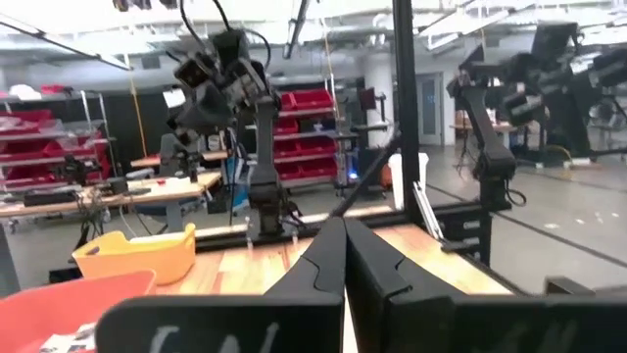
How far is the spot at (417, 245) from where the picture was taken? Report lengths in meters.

Close to 0.685 m.

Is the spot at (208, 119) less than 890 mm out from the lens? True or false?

True

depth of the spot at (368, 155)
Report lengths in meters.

Close to 4.203 m.

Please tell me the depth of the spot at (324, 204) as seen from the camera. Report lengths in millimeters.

I'd estimate 4257 mm.

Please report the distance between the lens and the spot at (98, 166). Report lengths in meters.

2.656 m, roughly.

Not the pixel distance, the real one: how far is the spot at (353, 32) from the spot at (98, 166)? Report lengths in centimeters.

Around 376.7 cm.

